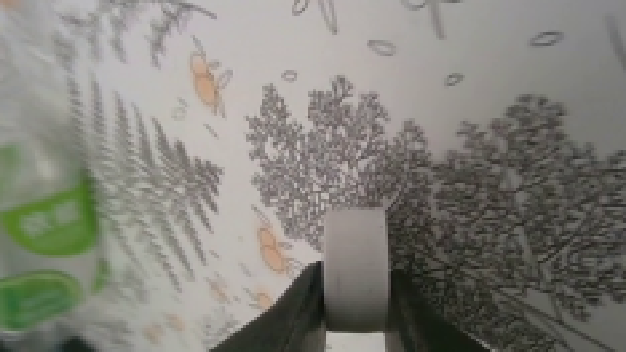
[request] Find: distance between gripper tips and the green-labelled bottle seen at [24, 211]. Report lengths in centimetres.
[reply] approx. 18.2 centimeters
